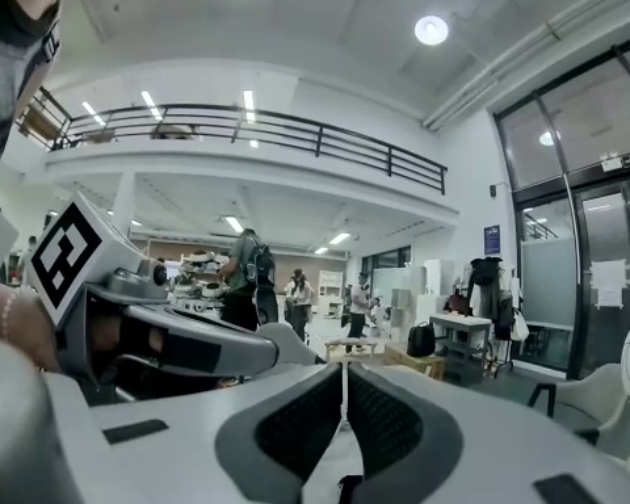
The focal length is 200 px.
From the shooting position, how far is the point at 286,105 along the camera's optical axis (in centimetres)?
318.7

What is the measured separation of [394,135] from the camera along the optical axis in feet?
11.146

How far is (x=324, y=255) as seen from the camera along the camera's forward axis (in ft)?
17.468

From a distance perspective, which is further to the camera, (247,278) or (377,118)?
(377,118)

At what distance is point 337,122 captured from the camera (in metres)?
3.213

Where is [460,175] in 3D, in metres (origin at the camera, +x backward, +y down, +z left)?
(-3.081, -1.543, -2.710)

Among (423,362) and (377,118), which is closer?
(423,362)

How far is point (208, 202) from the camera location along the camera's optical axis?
12.906ft

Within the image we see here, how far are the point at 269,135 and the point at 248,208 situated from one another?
1500 millimetres

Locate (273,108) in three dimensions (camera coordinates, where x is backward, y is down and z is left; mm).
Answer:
(-3169, -2546, 797)

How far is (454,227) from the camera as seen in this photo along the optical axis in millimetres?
3127

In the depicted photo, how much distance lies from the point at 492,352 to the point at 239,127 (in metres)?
4.950

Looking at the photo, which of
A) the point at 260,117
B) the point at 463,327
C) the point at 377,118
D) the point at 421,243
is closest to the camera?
the point at 463,327

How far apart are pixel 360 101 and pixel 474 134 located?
2.294m

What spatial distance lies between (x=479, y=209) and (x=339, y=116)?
9.702 feet

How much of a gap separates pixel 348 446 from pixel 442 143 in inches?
200.60

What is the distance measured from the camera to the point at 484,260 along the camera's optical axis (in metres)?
2.207

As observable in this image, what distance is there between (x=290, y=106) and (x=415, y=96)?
2638mm

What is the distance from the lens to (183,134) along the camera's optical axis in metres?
2.713

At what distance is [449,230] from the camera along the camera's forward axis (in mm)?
3254

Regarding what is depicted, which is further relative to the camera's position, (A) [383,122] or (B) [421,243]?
(B) [421,243]

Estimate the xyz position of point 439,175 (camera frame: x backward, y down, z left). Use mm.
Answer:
(-3415, -1611, -2445)

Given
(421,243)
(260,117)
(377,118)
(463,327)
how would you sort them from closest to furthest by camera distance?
(463,327), (260,117), (377,118), (421,243)
